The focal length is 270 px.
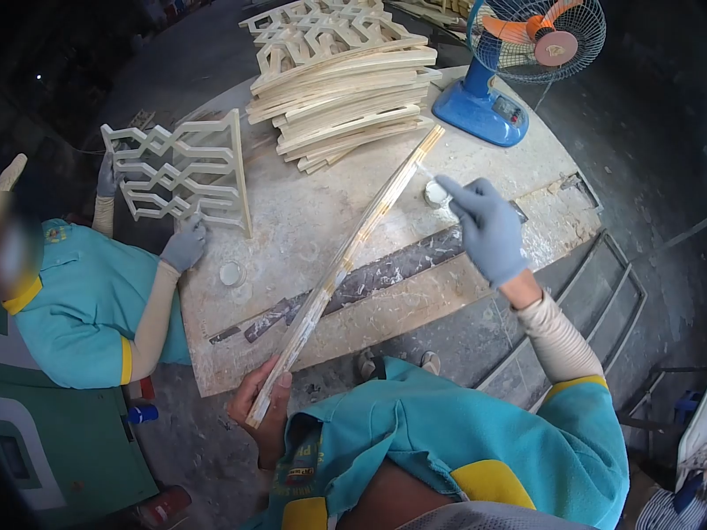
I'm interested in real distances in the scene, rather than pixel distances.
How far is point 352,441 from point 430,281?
1.372 ft

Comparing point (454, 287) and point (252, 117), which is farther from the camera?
point (454, 287)

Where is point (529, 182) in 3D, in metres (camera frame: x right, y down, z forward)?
(0.486, -0.233, 0.613)

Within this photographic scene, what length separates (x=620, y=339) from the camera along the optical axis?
1.122 m

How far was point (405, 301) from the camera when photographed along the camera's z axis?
0.570m

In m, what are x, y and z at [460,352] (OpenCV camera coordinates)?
(0.555, 0.460, 1.285)

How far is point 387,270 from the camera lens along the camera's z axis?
598mm

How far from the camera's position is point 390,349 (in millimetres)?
1340

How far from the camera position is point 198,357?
597 millimetres

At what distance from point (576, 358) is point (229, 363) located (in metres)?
0.692

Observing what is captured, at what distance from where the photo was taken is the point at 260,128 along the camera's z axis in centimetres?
74.8

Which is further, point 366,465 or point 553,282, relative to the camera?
point 553,282

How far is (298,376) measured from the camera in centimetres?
136.8

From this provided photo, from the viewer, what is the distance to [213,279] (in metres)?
0.638

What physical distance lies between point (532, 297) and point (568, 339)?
8.7cm

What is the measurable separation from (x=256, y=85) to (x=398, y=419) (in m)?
0.524

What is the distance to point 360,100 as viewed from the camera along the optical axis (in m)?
0.482

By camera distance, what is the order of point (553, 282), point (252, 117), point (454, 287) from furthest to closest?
point (553, 282)
point (454, 287)
point (252, 117)

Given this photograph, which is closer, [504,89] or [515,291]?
[515,291]

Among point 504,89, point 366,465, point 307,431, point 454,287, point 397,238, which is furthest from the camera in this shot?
point 504,89

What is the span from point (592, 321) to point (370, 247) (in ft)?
5.329

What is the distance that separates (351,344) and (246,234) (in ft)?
1.221

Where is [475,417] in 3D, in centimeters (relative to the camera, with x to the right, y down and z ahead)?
(11.8, 15.0, 21.6)
